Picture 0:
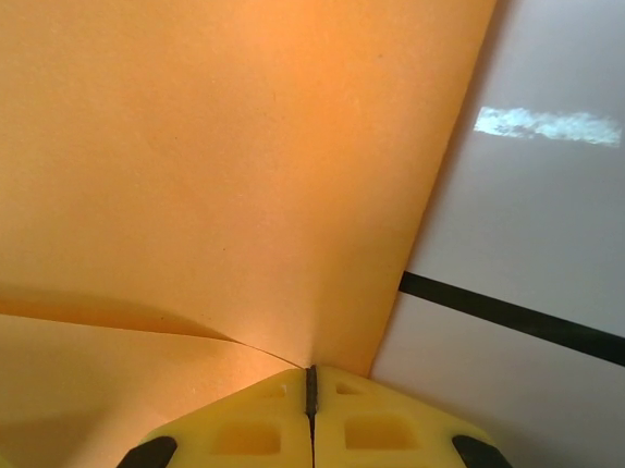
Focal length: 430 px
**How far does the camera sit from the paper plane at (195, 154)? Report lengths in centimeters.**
8.2cm.

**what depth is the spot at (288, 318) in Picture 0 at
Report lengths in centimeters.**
9.0cm.

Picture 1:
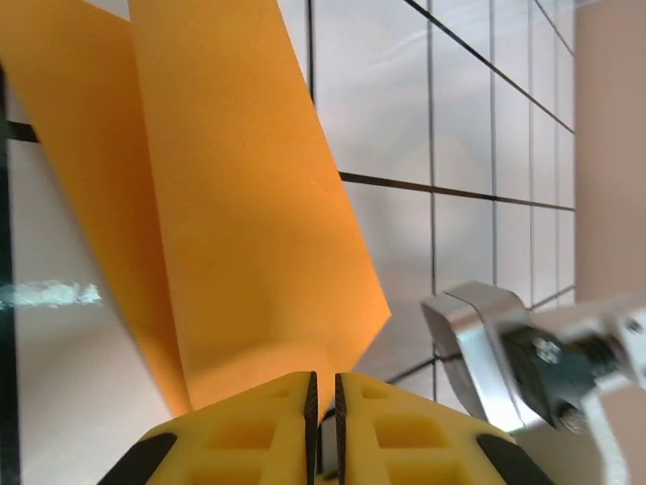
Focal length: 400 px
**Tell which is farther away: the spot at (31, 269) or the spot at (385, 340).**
The spot at (385, 340).

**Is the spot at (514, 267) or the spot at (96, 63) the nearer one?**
The spot at (96, 63).

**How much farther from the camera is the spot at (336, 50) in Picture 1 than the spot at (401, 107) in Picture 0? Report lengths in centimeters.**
10.5cm.

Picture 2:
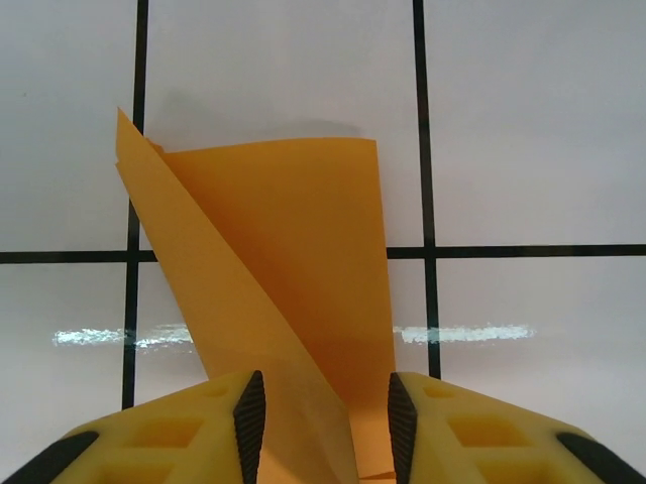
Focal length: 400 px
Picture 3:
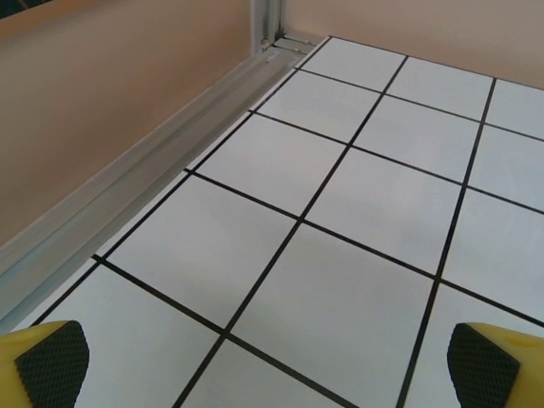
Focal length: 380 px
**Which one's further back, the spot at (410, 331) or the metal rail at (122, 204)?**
The metal rail at (122, 204).

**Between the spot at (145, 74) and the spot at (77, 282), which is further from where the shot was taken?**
The spot at (145, 74).

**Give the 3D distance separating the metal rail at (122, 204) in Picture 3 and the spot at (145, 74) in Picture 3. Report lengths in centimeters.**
15.4cm.

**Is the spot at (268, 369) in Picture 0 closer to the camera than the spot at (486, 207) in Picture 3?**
Yes.

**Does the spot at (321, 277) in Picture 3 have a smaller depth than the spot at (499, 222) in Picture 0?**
No.

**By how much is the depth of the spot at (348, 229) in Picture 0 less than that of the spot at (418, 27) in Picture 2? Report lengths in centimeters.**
6.7cm.

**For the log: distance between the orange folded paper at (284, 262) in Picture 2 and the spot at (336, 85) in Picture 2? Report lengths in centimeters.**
6.5cm.

